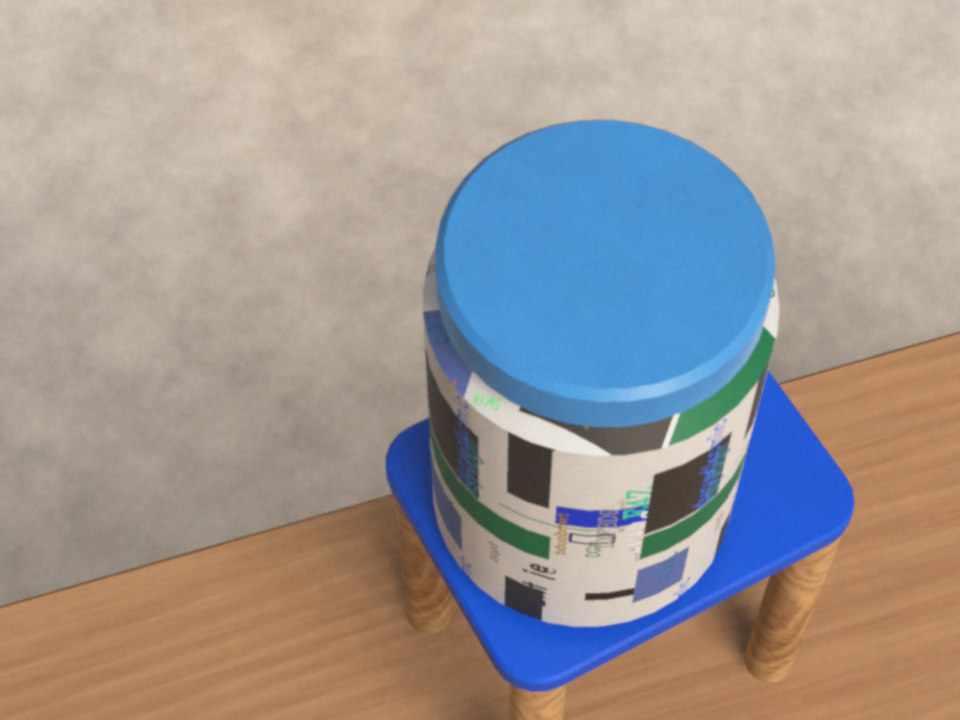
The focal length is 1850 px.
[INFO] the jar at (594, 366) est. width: 8 centimetres
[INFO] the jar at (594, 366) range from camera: 39 centimetres
